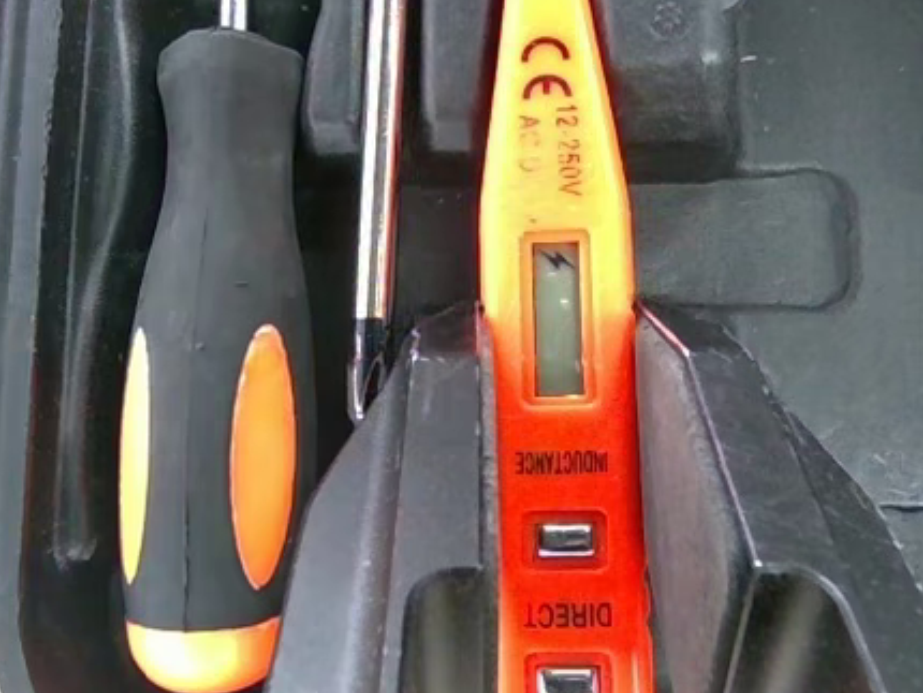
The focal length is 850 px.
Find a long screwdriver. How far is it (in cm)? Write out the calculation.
Pixel: (554, 198)
Opposite edges: (482, 266), (632, 260)
Span in the image = sqrt((632 - 482)^2 + (266 - 260)^2) = 150 px
Real span ≈ 1.6 cm
Distance = focal length * real span / span in the image = 850 * 1.6 / 150 = 9.1 cm
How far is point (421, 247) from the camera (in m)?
0.117
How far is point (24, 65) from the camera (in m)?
0.108
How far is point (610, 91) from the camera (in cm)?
10.1
